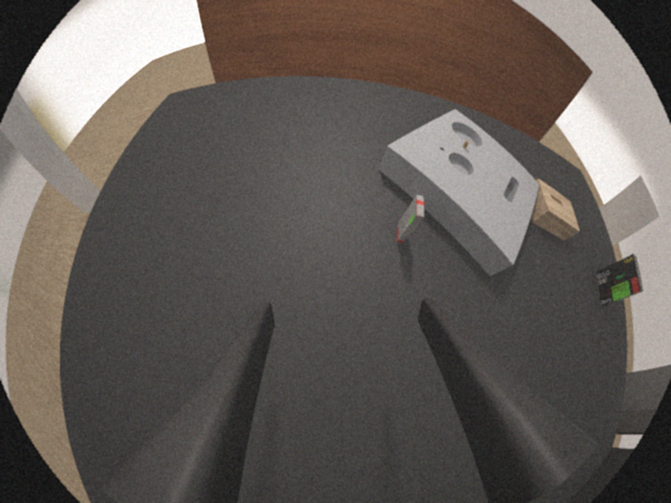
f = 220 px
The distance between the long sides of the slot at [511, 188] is 0.6 inches.
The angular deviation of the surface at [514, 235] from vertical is 90 degrees.
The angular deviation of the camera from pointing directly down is 22 degrees.
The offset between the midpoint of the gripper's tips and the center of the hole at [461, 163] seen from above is 8.9 inches.
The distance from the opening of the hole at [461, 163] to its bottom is 0.5 inches.
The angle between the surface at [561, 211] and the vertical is 89 degrees.
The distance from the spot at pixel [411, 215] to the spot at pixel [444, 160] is 3.9 inches.
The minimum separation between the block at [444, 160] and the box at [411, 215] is 1.5 inches.
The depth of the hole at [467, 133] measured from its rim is 0.6 inches.
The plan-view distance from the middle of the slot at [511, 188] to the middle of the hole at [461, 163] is 3.4 inches.
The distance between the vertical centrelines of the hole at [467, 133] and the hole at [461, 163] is 3.3 inches.
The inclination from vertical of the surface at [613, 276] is 0 degrees.
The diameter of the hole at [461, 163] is 1.4 inches.
